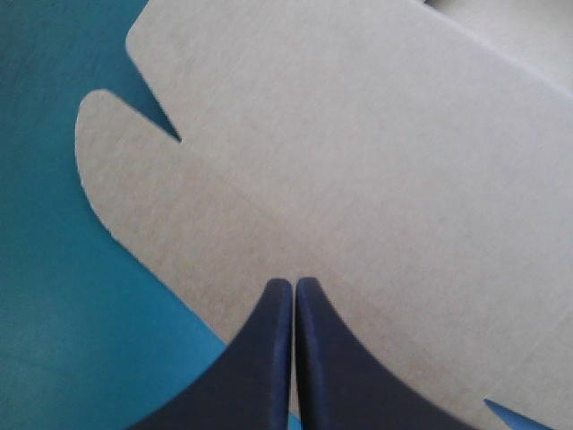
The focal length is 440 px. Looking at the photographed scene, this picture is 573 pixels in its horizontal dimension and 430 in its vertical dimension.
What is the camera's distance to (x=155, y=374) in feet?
1.08

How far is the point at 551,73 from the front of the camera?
0.37 meters

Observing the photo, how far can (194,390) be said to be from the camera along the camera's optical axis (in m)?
0.07

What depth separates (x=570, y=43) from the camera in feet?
1.23

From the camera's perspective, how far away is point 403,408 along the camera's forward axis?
64 mm

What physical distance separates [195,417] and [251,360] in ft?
0.06

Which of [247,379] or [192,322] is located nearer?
[247,379]

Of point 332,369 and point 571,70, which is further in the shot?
point 571,70

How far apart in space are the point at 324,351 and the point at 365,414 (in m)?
0.02

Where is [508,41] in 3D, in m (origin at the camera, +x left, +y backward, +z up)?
(-0.191, -0.381, 0.130)

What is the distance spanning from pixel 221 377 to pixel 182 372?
0.28 meters

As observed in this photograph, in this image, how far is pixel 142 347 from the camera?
335 mm

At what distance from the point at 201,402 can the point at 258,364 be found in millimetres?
14

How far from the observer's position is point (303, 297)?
0.10 metres

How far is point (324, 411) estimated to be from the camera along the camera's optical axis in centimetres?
6.3

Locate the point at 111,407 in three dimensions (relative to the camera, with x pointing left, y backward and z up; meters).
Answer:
(0.127, -0.325, -0.155)

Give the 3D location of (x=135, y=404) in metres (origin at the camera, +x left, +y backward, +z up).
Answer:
(0.109, -0.323, -0.152)

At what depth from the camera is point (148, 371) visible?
0.33m

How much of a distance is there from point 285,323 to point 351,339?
0.049 feet

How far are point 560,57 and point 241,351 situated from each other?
402mm
